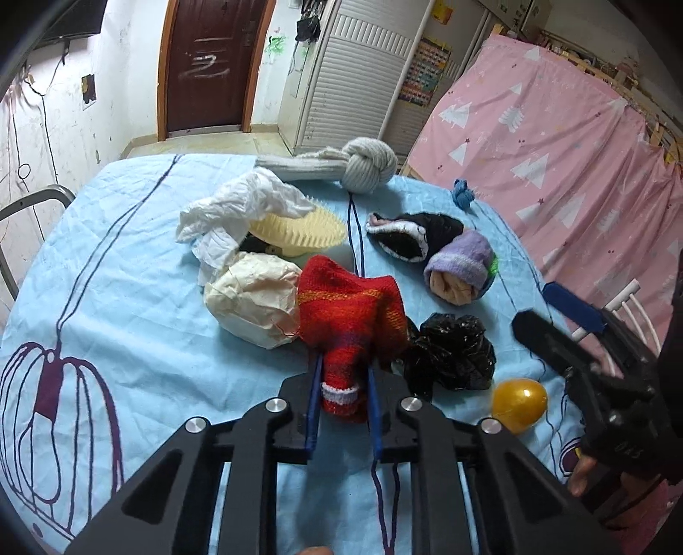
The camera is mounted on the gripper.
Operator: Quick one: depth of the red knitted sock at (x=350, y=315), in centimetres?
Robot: 10.8 centimetres
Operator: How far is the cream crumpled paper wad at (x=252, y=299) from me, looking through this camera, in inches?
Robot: 4.6 inches
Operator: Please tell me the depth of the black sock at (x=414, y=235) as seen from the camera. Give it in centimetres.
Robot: 18.6 centimetres
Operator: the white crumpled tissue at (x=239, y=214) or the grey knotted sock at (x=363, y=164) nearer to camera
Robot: The white crumpled tissue
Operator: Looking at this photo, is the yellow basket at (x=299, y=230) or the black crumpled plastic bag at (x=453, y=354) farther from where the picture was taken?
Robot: The yellow basket
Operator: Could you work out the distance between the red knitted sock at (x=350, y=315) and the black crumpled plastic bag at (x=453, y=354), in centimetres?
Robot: 6.6 centimetres
